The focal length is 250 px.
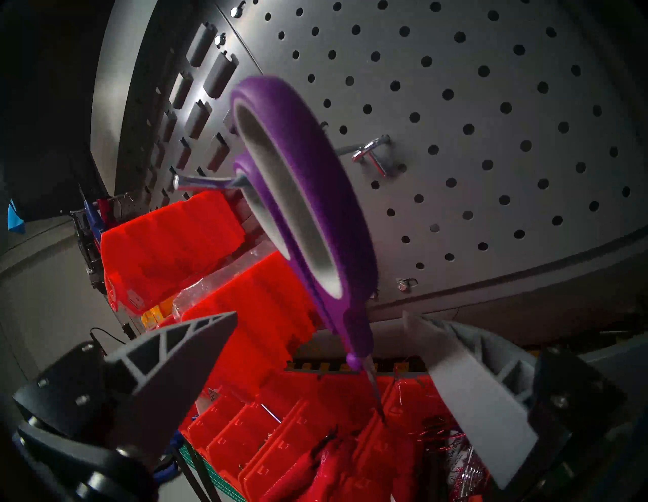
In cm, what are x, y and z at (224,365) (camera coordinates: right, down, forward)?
(-5.5, 6.7, 13.6)

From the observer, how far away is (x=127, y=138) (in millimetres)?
446

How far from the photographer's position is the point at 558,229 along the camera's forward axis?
131 mm

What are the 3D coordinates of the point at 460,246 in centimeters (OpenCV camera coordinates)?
(10.4, -0.2, 17.5)

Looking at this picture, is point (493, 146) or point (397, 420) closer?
point (493, 146)

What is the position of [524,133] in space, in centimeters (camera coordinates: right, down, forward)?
(12.1, -6.8, 12.3)

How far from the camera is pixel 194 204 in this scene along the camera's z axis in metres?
0.271

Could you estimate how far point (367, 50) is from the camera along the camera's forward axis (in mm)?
155

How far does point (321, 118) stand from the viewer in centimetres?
19.7

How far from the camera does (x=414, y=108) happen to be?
0.155 meters

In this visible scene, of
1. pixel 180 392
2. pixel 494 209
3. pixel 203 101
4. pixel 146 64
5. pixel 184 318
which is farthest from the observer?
pixel 146 64

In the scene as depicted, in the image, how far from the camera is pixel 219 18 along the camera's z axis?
20.8 cm

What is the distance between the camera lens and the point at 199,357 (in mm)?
80

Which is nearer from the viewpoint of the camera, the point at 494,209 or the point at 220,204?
the point at 494,209

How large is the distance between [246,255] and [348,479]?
20.2 cm

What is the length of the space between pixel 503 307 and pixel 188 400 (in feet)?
0.690

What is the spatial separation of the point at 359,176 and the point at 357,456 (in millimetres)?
221

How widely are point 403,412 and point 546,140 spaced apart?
0.226 metres

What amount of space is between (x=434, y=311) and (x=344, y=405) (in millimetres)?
168

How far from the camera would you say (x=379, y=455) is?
16.7 cm

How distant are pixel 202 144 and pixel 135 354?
0.306 metres

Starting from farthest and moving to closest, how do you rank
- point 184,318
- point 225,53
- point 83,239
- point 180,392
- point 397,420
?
point 83,239, point 225,53, point 397,420, point 184,318, point 180,392

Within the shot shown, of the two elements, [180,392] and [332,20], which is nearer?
[180,392]
